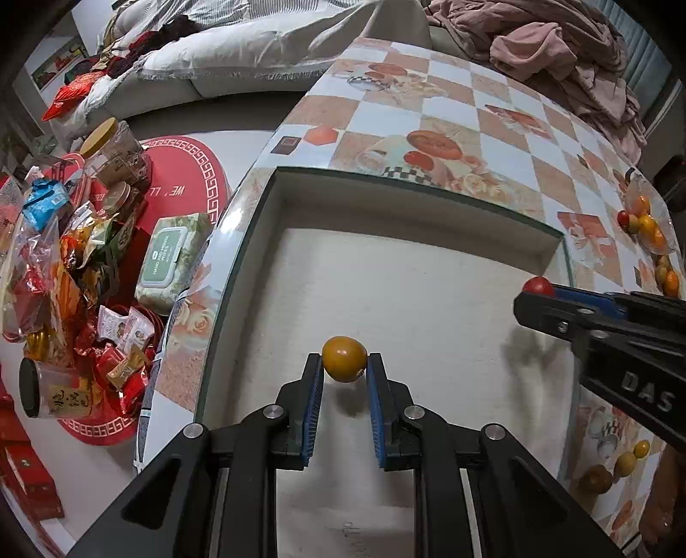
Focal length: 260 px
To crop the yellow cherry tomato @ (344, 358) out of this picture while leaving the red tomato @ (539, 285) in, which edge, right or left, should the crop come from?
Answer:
Left.
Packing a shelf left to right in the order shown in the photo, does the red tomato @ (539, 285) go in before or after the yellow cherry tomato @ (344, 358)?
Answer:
After.
